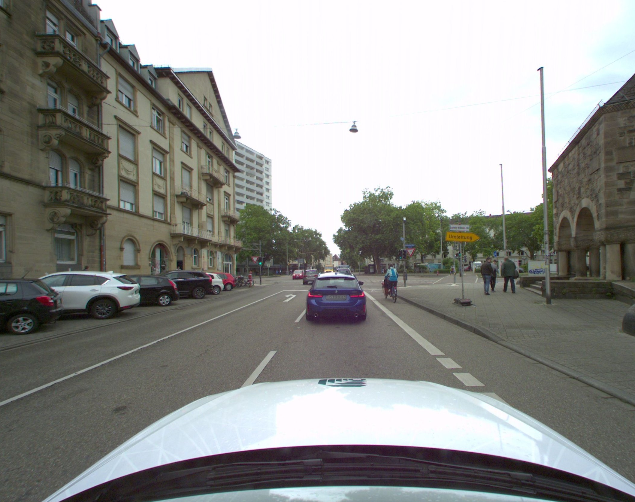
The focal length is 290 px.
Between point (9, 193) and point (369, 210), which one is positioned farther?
point (369, 210)

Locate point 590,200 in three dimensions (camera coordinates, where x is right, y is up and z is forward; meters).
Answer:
(10.85, 1.97, 10.92)

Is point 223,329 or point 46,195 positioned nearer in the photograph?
point 223,329

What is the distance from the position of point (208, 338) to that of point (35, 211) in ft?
45.7

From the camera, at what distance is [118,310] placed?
10.9 meters

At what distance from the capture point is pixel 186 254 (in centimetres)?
2839

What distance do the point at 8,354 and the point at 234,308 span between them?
280 inches

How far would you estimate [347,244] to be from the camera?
76.8 meters

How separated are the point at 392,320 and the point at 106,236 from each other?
18.7 meters

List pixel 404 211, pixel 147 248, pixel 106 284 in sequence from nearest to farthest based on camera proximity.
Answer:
pixel 106 284 < pixel 147 248 < pixel 404 211

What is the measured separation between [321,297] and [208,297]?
42.2 feet

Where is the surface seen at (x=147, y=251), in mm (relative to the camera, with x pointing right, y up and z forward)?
(-12586, -86, 22759)

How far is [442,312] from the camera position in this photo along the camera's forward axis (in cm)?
892

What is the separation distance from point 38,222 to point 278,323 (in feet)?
46.6

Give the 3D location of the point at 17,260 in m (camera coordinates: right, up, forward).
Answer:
(-13.26, -0.48, 13.97)

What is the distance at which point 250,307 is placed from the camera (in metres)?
12.8

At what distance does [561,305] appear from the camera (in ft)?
28.7

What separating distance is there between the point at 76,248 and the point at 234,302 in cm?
947

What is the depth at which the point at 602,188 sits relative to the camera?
32.4ft

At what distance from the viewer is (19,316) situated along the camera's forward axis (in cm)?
836

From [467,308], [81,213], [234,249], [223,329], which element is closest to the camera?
[223,329]

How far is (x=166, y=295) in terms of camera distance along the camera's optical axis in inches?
568

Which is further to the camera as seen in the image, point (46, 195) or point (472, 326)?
point (46, 195)
